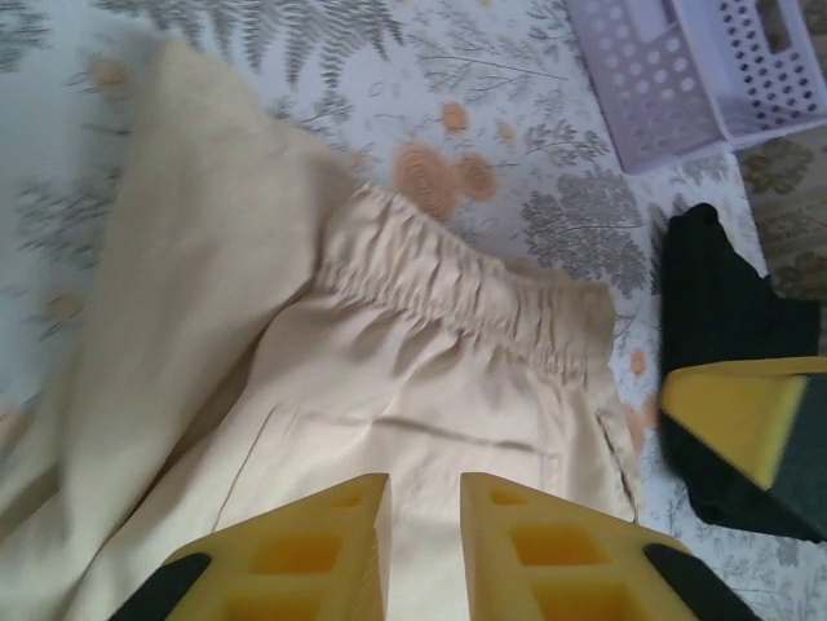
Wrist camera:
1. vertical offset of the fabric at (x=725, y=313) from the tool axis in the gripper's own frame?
Shift 116 millimetres down.
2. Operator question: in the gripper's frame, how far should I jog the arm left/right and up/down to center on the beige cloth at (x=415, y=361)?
Go 3 millimetres left and 24 millimetres down.
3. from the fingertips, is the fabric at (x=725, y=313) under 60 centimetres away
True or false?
True.
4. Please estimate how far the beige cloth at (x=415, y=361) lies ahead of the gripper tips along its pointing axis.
Looks like 86 millimetres.
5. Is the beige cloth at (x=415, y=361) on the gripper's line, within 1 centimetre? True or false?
False.
